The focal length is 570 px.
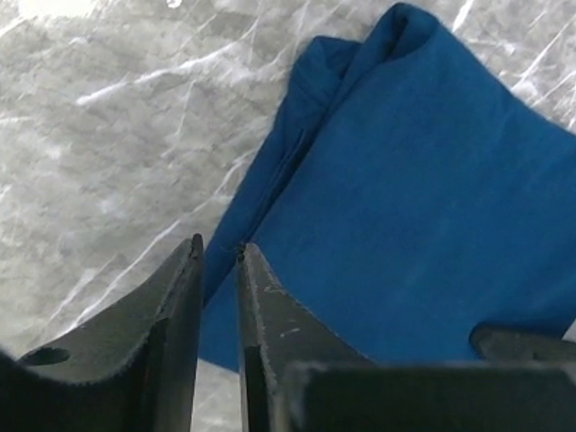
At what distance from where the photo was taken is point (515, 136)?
1.050 feet

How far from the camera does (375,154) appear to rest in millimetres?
294

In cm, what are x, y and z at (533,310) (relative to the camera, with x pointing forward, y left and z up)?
(35.9, -14.8, -5.7)

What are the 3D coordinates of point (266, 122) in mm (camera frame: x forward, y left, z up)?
(295, 12, 49)

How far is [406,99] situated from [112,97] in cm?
14.4

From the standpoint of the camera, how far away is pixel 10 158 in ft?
0.84

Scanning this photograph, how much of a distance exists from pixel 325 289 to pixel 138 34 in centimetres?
16.4

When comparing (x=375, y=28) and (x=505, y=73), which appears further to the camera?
(x=505, y=73)

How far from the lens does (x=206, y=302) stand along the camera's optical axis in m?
0.30

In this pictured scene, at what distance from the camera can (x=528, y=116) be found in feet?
1.05

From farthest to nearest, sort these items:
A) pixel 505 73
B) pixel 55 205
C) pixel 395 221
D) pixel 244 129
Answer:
1. pixel 505 73
2. pixel 395 221
3. pixel 244 129
4. pixel 55 205

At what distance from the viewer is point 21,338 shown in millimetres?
281

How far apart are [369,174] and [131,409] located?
9.67 inches

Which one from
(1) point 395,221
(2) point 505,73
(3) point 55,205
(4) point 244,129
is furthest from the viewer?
(2) point 505,73

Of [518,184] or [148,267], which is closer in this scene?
[148,267]

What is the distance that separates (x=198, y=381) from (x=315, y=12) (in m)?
0.21

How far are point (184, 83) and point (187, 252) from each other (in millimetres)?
162

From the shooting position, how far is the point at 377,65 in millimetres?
276

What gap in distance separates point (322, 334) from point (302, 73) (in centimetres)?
21.1

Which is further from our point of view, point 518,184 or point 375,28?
point 518,184

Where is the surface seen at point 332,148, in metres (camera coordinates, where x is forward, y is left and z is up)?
(0.286, -0.022, 0.034)

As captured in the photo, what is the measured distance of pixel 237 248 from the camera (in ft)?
0.99

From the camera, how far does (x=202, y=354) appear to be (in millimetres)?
302
